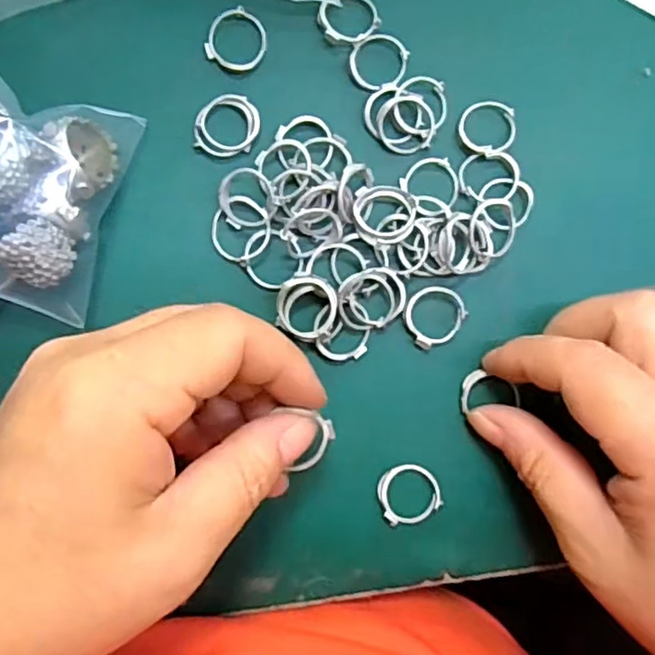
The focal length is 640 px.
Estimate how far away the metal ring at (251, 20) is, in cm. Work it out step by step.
Edges: (239, 5), (239, 74)
Real span ≈ 2.5 cm
Span in pixels = 74 - 5 = 69 px
Depth = focal length * real span / span in pixels = 640 * 2.5 / 69 = 23.2 cm
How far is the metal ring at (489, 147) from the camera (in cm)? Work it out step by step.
Edges: (456, 129), (516, 129)
Real span ≈ 2.2 cm
Span in pixels = 516 - 456 = 60 px
Depth = focal length * real span / span in pixels = 640 * 2.2 / 60 = 23.5 cm
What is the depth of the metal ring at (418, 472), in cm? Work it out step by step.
Edges: (376, 495), (442, 495)
Real span ≈ 2.3 cm
Span in pixels = 442 - 376 = 66 px
Depth = focal length * real span / span in pixels = 640 * 2.3 / 66 = 22.3 cm
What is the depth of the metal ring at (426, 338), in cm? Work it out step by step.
Edges: (402, 315), (466, 315)
Real span ≈ 2.3 cm
Span in pixels = 466 - 402 = 64 px
Depth = focal length * real span / span in pixels = 640 * 2.3 / 64 = 23.0 cm
